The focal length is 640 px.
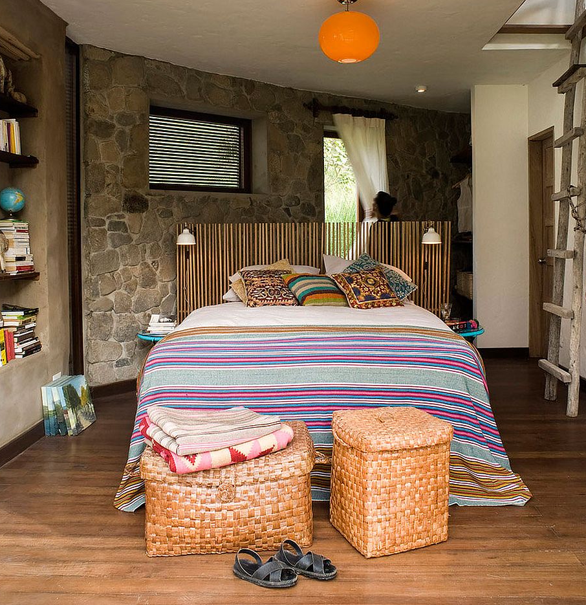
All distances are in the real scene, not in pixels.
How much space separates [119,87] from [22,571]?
3.85 metres

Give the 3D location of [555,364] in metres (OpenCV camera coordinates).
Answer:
(1.96, 0.46, 4.78)

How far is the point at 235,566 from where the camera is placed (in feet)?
7.71

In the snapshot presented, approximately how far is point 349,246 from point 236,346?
8.29ft

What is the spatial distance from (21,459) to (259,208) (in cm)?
322

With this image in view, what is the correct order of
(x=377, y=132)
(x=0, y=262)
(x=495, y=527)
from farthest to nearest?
1. (x=377, y=132)
2. (x=0, y=262)
3. (x=495, y=527)

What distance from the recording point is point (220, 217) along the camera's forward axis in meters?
5.81

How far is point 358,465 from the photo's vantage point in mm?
2465

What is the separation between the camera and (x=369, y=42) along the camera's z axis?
11.6 feet

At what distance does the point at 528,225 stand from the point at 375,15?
294cm

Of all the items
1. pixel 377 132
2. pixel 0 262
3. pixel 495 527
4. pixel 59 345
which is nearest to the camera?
pixel 495 527

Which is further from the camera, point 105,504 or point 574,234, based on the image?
point 574,234

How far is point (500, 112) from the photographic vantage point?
6.25 m

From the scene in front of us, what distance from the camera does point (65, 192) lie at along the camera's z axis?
4.54 meters

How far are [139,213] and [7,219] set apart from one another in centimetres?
135

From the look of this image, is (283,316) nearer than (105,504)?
No

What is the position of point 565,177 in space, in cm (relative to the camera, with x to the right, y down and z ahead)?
(197, -90, 459)

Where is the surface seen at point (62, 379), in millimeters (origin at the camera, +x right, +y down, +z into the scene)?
(-1554, 518, 4385)

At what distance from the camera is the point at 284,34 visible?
4.60 m

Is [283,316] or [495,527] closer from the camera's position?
[495,527]

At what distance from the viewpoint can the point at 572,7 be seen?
4931 mm

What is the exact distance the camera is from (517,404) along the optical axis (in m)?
4.68

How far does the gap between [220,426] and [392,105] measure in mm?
5264
